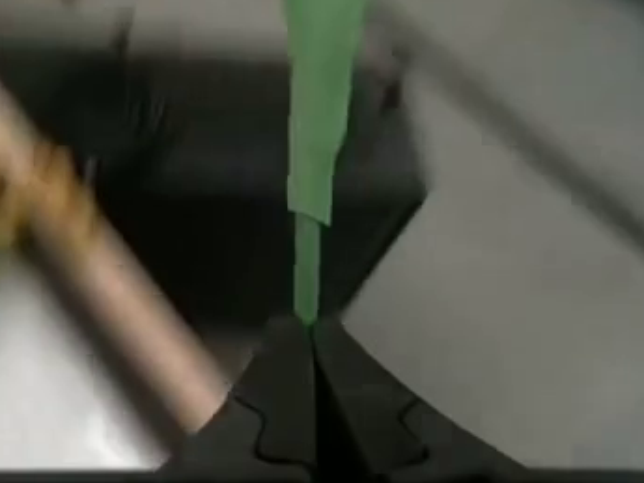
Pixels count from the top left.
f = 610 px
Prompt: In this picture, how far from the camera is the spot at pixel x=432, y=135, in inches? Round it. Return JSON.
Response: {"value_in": 62}

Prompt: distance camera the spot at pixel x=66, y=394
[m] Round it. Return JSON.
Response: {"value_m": 0.30}

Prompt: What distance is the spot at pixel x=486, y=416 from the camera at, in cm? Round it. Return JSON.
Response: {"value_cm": 122}

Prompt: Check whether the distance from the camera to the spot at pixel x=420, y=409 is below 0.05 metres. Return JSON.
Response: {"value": false}

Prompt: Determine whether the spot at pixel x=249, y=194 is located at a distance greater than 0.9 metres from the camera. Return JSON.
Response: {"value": false}

